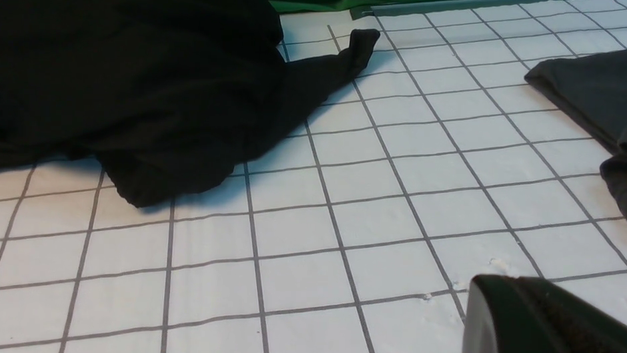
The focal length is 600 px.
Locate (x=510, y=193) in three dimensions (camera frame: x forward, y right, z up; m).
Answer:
(0.359, 0.115, -0.010)

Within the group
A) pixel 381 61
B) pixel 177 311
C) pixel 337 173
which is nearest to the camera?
pixel 177 311

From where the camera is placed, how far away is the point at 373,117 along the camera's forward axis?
43.4 cm

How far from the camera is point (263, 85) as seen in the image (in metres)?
0.403

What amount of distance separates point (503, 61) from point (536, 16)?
0.103m

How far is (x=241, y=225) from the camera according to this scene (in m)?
0.341

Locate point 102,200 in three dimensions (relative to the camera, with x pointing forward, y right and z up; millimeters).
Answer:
(362, -128, -15)

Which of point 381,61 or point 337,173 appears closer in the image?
point 337,173

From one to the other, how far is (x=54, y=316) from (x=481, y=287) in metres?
0.241

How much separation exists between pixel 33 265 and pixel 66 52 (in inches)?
4.99

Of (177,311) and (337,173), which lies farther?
(337,173)

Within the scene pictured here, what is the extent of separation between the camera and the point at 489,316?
0.102 meters

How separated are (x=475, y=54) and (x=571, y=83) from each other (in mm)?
95

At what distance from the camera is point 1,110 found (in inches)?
14.20

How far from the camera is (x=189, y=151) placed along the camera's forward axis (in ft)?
1.138

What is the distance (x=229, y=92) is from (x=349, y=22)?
0.802ft

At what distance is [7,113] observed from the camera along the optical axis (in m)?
0.361

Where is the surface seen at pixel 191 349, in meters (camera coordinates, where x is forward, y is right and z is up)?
(0.272, -0.055, -0.078)

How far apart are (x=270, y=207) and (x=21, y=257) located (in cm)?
13.9

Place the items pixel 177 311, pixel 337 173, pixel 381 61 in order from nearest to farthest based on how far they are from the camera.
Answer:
pixel 177 311 → pixel 337 173 → pixel 381 61

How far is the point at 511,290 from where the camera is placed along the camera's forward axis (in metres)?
0.109

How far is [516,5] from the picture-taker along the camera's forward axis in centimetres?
59.1

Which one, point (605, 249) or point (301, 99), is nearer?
point (605, 249)
